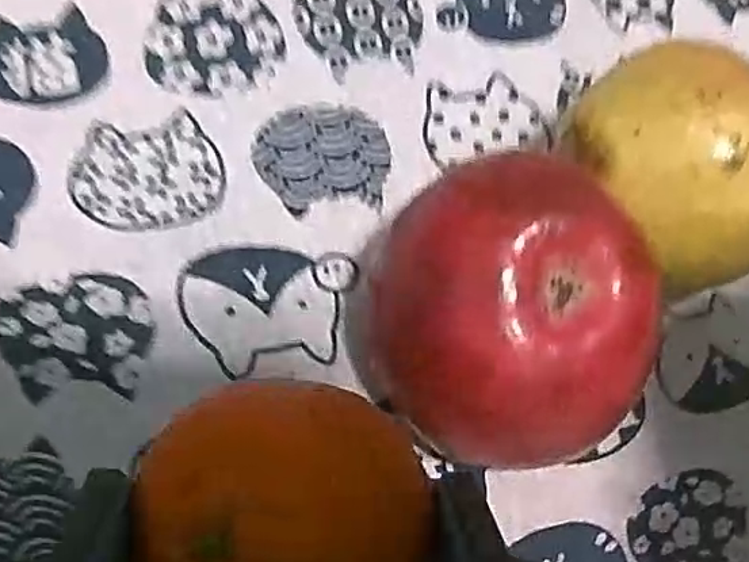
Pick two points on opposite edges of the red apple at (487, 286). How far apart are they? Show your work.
Physical size ≈ 6.7 cm
Endpoints: (409, 203), (616, 423)
Apparent size = sqrt((616 - 409)^2 + (423 - 203)^2) = 302 px
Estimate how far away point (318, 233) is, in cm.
22.7
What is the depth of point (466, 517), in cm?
10.3
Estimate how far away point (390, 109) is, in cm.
24.6
